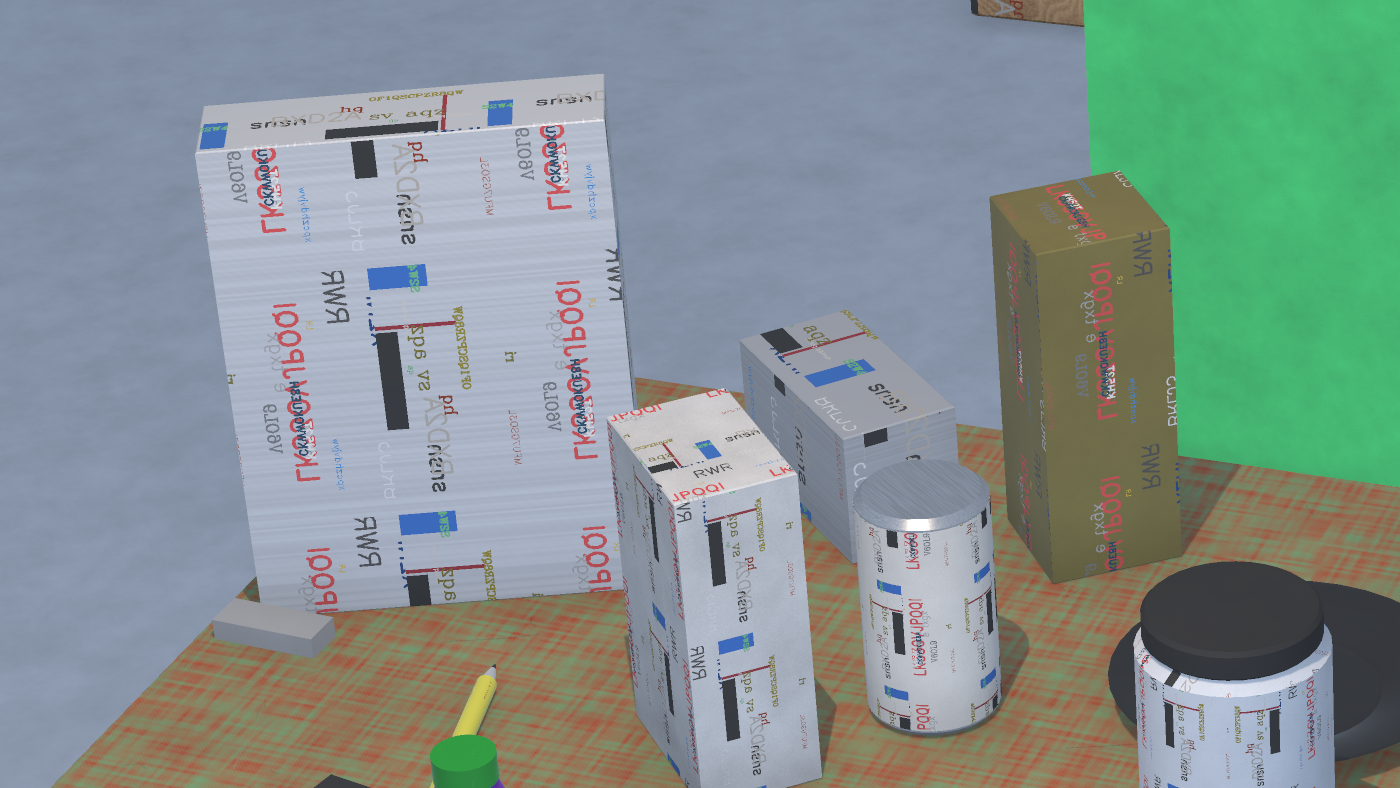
how about the box at pixel (715, 593), is it farther than 4 meters from the camera
No.

So how far away from us is the jar at pixel (1234, 681) in this picture? Use m.
2.06 meters.

Determine whether the surface at (739, 733) is located at a distance greater than 1 meter from the camera.
Yes.

Could you figure out which of the surface at (805, 232) and the surface at (1029, 423) is farther away?
The surface at (805, 232).

